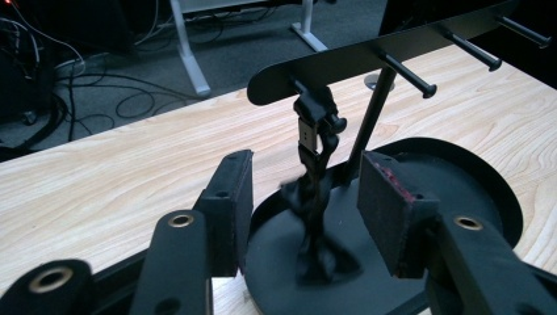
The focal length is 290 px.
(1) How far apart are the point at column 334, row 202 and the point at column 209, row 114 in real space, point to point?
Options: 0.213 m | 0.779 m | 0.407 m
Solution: 0.213 m
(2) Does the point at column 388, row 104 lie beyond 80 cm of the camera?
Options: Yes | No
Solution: No
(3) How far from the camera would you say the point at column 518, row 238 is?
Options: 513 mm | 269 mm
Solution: 269 mm
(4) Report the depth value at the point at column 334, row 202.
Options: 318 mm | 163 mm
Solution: 318 mm
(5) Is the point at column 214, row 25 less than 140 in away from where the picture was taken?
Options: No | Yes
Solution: Yes
